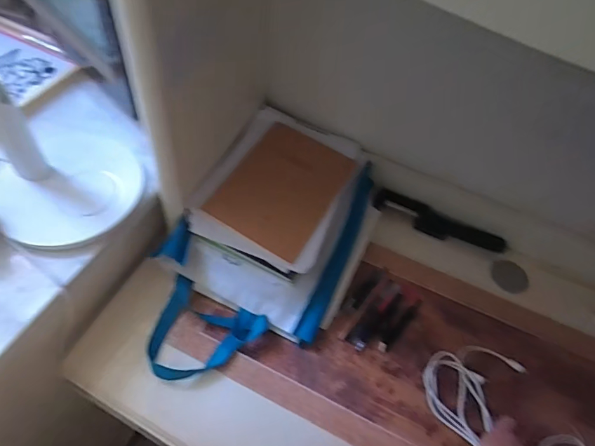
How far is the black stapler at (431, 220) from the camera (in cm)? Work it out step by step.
Edge pixels: (373, 196), (502, 253)
True size parallel to the image plane: about 27.2 cm
Size in the image = sqrt((502 - 373)^2 + (253 - 196)^2) = 141 px
Focal length: about 410 px
Depth = focal length * true size / size in the image = 410 * 27.2 / 141 = 79.1 cm
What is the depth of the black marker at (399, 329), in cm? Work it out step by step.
Edge pixels: (420, 300), (378, 349)
True size parallel to the image plane: about 10.9 cm
Size in the image = sqrt((420 - 378)^2 + (349 - 300)^2) = 65 px
Depth = focal length * true size / size in the image = 410 * 10.9 / 65 = 68.8 cm
